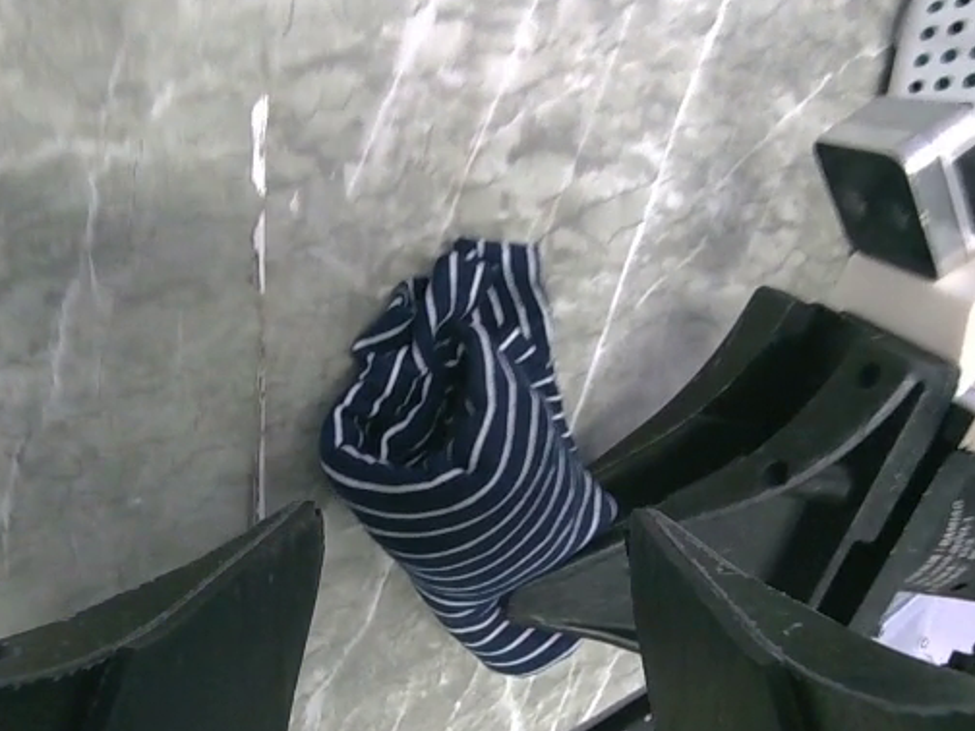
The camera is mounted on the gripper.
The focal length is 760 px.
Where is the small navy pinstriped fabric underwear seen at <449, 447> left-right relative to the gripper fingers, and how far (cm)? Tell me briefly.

From here, 0.7cm to the left.

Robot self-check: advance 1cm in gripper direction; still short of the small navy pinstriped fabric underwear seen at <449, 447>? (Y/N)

Y.

